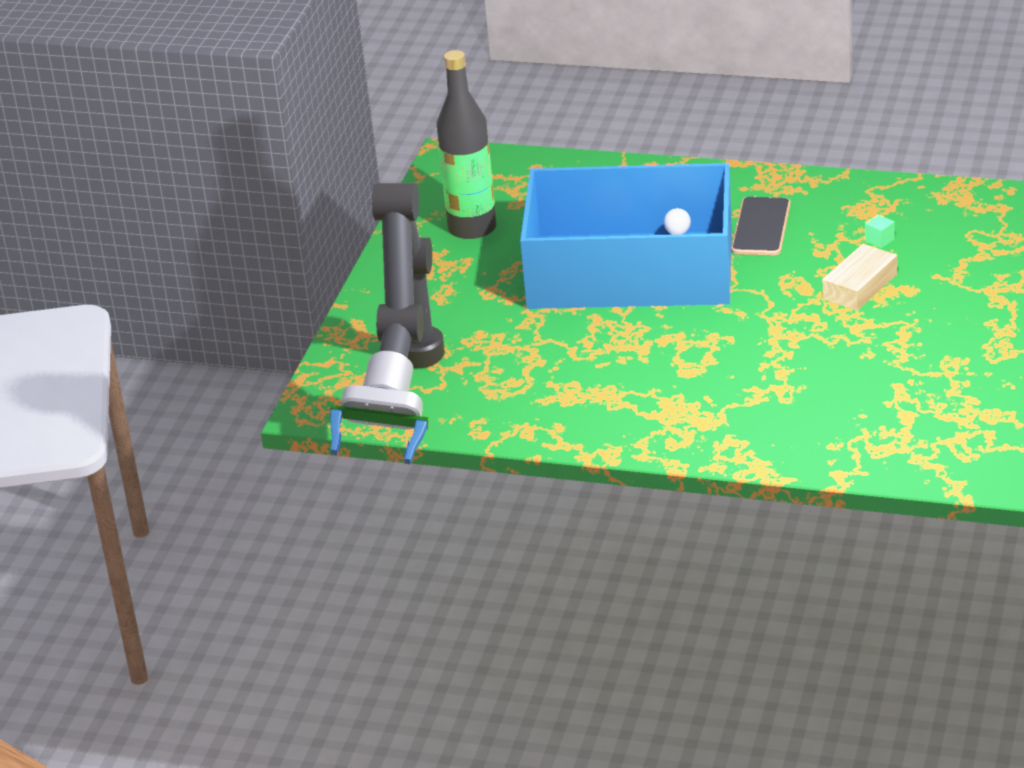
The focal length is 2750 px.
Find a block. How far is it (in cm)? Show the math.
Pixel: (859, 277)
Opposite edges: (845, 260), (875, 293)
Size in the image = √((875 - 845)² + (293 - 260)²) = 45 px
True size ≈ 6.8 cm
Depth = focal length × true size / size in the image = 2750 × 6.8 / 45 = 415.6 cm
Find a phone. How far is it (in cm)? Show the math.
Pixel: (761, 226)
Opposite edges: (737, 221), (784, 230)
Size in the image = √((784 - 737)² + (230 - 221)²) = 48 px
True size ≈ 7.5 cm
Depth = focal length × true size / size in the image = 2750 × 7.5 / 48 = 429.7 cm
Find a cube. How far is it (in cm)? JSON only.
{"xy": [879, 231], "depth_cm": 410.4}
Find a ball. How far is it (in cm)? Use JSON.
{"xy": [677, 221], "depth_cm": 410.6}
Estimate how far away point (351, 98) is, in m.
5.065
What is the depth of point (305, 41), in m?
4.799
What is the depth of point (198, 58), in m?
4.701
